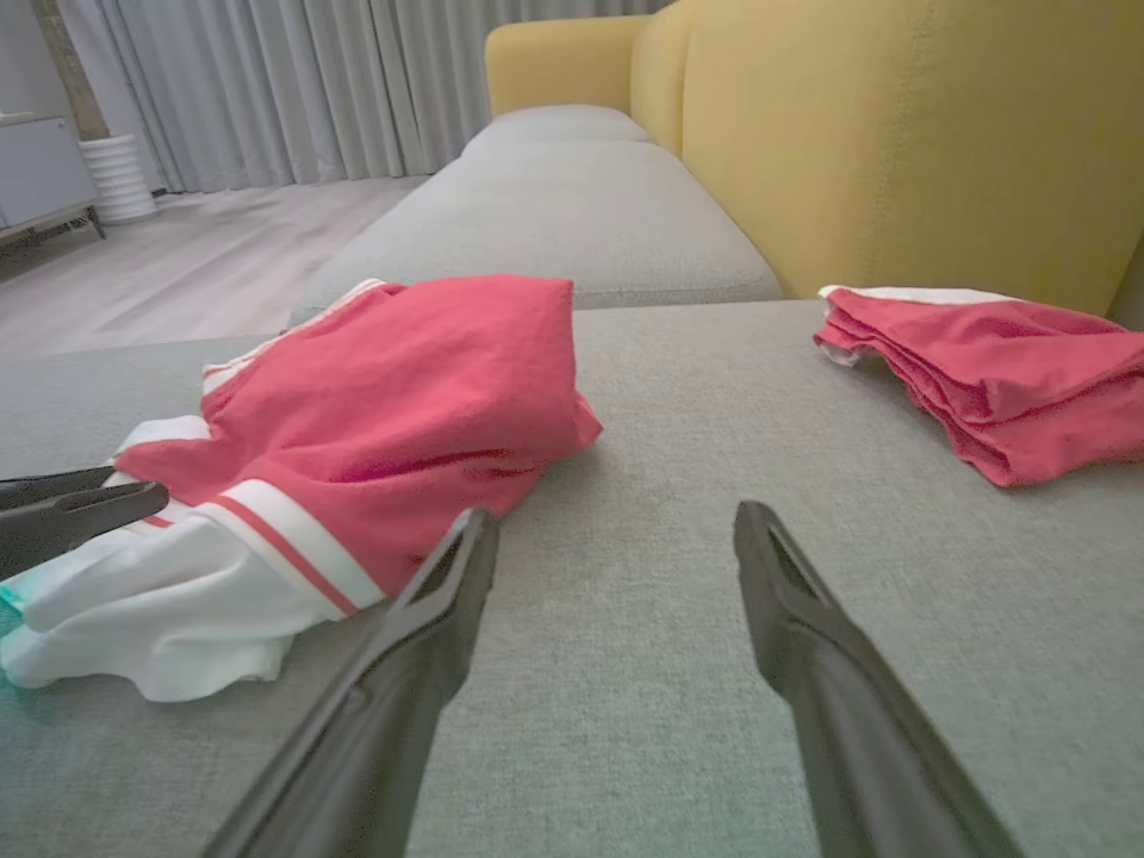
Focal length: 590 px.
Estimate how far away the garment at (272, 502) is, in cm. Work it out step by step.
Real size ~ 22.8 cm
Endpoints: (4, 675), (572, 310)
Apparent size = sqrt((572 - 4)**2 + (675 - 310)**2) = 675 px
Distance = focal length * real size / apparent size = 590 * 22.8 / 675 = 19.9 cm
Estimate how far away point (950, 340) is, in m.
0.291
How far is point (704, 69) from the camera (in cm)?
118.6
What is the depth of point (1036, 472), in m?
0.243
